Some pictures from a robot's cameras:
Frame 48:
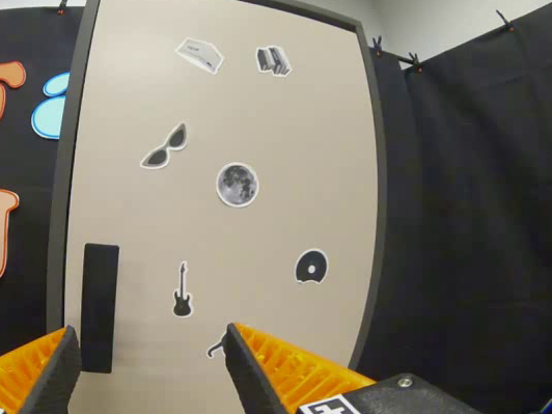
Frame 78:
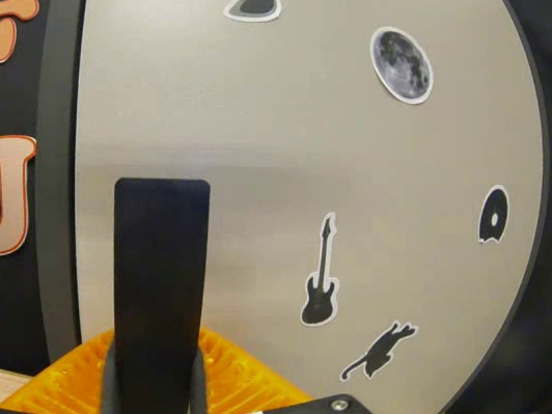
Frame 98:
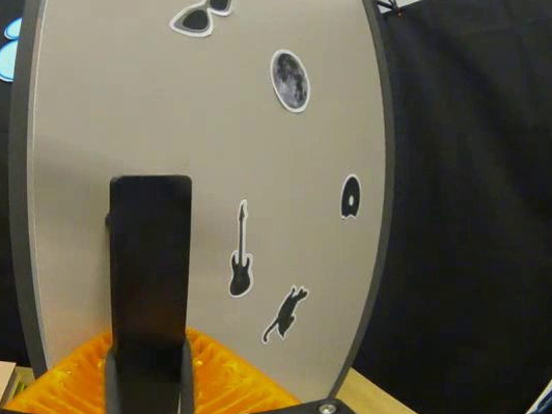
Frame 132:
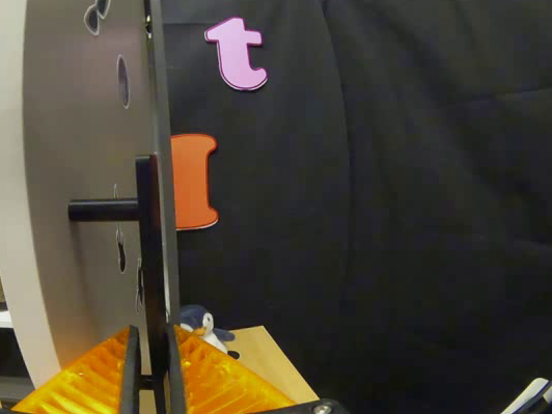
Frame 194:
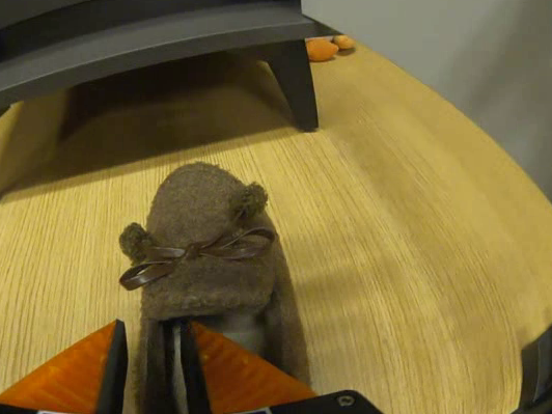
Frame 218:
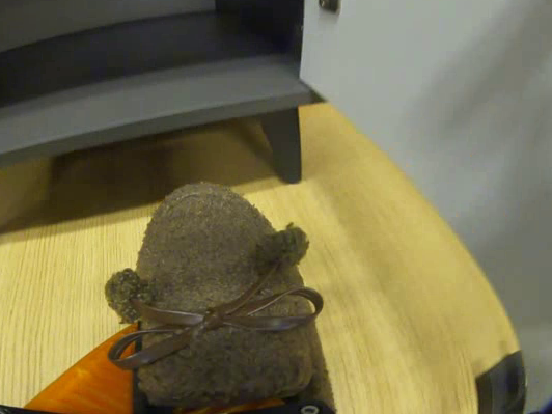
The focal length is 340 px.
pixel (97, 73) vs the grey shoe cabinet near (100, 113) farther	pixel (97, 73)
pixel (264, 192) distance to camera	28.6 centimeters
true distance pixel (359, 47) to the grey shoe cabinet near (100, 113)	16.4 centimeters
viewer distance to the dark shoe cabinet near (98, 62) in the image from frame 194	16.0 centimeters
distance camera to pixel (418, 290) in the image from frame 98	108.0 centimeters
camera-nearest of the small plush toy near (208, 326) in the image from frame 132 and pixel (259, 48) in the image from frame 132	the small plush toy near (208, 326) in the image from frame 132
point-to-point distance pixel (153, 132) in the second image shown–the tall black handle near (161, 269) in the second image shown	6.9 centimeters
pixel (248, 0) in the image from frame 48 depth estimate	35.2 centimeters
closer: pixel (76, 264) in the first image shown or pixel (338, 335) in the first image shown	pixel (76, 264) in the first image shown
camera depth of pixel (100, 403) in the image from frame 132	7.3 centimeters
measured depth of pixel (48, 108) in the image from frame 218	18.6 centimeters
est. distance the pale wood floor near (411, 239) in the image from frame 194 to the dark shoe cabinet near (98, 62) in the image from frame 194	22.7 centimeters
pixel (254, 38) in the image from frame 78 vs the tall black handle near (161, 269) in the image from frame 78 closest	the tall black handle near (161, 269) in the image from frame 78
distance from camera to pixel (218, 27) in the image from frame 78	13.6 centimeters
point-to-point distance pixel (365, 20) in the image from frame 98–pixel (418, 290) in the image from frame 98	100.8 centimeters
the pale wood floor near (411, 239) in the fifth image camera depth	20.8 centimeters
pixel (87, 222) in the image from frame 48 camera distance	26.0 centimeters
